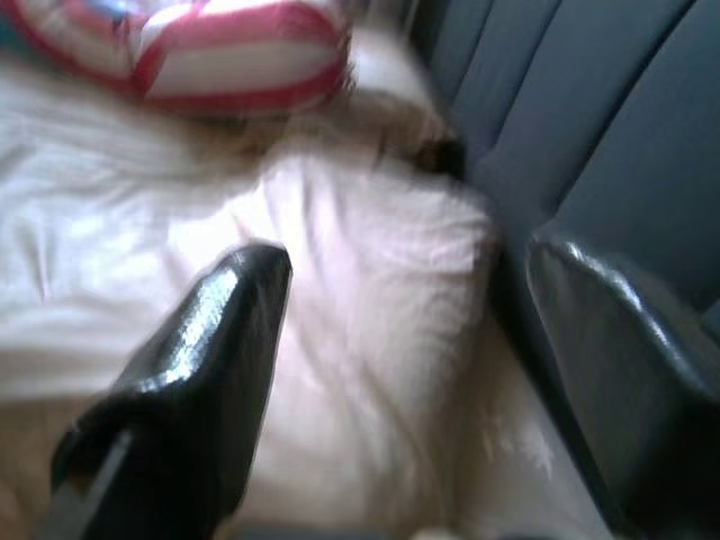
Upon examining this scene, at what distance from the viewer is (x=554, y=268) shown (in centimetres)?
9.2

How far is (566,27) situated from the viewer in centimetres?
62.1

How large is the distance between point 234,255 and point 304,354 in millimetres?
272

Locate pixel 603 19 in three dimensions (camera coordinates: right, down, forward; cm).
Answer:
(31.2, -30.8, 55.6)

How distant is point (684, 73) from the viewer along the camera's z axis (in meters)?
0.443

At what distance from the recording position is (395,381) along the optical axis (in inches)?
13.60

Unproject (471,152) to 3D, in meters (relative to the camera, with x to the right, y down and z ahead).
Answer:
(0.214, -0.206, 0.820)

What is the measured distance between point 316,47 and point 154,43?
0.284m

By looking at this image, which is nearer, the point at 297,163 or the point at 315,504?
the point at 315,504

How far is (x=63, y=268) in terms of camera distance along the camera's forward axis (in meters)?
0.485

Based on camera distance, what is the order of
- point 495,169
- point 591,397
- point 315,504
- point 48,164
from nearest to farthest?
1. point 591,397
2. point 315,504
3. point 48,164
4. point 495,169

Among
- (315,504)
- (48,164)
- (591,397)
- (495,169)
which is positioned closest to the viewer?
(591,397)

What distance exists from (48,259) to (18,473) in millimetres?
265

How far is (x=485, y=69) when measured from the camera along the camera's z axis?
82.2cm

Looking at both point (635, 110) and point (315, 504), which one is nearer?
point (315, 504)

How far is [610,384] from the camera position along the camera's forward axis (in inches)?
2.80

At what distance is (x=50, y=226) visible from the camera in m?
0.531

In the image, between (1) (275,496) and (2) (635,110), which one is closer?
(1) (275,496)

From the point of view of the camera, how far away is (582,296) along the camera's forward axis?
0.081m

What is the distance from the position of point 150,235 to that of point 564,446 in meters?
0.550

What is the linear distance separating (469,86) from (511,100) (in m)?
0.159

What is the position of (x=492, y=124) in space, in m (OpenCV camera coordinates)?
(0.237, -0.244, 0.774)
